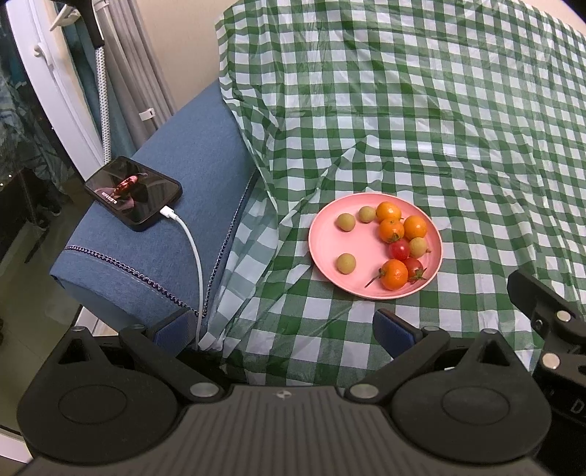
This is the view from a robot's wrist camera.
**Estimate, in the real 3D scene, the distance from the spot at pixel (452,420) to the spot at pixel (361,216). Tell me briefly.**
Looks like 39.1 cm.

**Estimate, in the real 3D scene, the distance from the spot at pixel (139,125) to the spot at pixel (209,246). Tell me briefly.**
Looks like 63.8 cm.

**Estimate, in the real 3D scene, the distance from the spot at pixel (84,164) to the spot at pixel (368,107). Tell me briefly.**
Looks like 101.0 cm.

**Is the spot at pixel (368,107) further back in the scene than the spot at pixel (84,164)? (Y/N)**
N

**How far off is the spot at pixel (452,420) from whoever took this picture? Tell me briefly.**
Roughly 4.2 cm from the viewpoint.

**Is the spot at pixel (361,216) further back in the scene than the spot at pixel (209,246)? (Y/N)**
Y

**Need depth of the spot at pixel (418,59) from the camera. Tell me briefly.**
Estimated at 48.1 cm.

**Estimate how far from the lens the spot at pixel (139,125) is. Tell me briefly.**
Roughly 71.3 cm from the viewpoint.

